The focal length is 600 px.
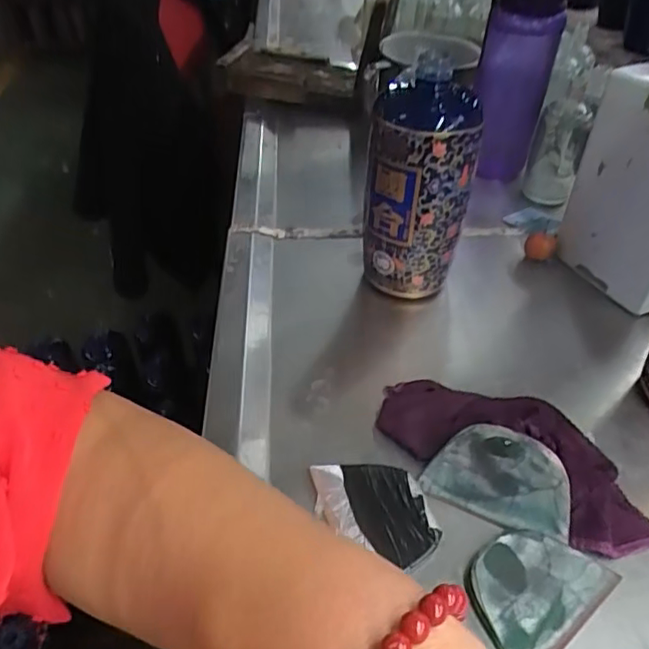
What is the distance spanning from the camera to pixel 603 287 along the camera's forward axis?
53.3cm

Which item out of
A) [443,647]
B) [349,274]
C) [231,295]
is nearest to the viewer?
[443,647]

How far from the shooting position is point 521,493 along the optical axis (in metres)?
0.357

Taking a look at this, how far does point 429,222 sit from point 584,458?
0.202m

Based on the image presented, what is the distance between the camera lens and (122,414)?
274mm

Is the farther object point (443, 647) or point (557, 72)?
point (557, 72)

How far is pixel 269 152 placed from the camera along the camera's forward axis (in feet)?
2.442

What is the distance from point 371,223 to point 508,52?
24.6 centimetres

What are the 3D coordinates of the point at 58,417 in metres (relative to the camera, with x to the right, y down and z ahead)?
(-0.109, 0.038, 0.248)

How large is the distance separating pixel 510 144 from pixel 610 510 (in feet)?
1.504

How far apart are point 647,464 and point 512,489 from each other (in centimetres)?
10.9

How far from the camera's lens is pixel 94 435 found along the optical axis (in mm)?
254

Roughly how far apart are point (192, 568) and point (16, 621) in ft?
2.211

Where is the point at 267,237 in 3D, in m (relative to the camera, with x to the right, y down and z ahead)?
(-0.055, -0.084, 0.588)

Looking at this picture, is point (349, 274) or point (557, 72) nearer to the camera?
point (349, 274)

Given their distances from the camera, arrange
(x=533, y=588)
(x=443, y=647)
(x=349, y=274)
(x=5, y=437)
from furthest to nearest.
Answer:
(x=349, y=274) → (x=533, y=588) → (x=5, y=437) → (x=443, y=647)

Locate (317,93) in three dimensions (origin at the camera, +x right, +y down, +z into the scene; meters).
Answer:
(-0.010, -0.324, 0.846)

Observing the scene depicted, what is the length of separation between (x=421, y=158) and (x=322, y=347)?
8.46 inches

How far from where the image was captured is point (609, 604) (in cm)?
32.2

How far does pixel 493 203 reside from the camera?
67.6cm

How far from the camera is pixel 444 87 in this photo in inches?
17.51

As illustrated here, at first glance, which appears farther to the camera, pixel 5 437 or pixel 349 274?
pixel 349 274

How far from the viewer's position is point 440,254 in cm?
49.3
